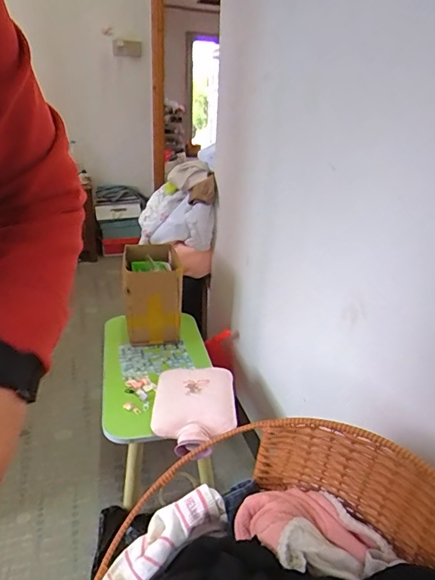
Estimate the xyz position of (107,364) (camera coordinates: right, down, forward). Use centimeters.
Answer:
(-30.6, 20.6, 121.0)

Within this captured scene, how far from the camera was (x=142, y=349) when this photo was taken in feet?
4.090

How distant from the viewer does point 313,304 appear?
870 millimetres

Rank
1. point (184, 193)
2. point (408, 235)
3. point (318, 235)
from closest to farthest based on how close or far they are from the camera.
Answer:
point (408, 235), point (318, 235), point (184, 193)

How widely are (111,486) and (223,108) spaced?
1098 mm

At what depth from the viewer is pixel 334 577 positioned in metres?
0.507

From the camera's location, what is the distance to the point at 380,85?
18.02 inches

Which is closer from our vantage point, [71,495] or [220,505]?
[220,505]

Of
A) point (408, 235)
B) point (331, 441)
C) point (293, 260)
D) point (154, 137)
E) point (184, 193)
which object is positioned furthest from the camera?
point (154, 137)

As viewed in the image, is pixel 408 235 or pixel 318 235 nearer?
pixel 408 235

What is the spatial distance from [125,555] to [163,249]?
93.5 centimetres

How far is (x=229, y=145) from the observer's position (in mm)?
1253

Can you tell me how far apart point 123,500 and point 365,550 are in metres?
0.689

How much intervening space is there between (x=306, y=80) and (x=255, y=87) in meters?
0.313

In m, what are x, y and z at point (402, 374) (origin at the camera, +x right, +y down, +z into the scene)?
(0.277, 0.127, 0.654)

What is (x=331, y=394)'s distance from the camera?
2.810ft

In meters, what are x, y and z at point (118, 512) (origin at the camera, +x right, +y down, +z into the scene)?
(-0.231, 0.517, 1.011)

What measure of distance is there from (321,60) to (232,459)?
1023 millimetres

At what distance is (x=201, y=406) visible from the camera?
0.986 m

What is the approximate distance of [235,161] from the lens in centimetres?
120.4

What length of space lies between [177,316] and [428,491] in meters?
0.844

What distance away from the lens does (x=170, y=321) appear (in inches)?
48.43

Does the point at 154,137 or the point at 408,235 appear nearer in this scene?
the point at 408,235
